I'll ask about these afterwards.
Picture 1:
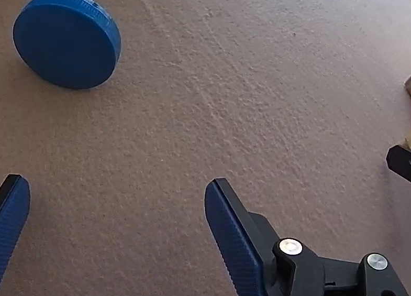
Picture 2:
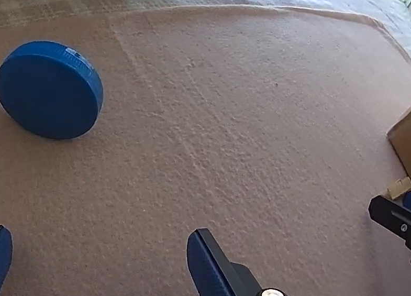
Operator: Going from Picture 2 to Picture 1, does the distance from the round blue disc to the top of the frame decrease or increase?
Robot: Decrease.
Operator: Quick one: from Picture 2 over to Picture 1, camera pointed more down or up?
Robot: Down.
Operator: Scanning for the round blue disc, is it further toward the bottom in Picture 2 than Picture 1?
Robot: Yes.
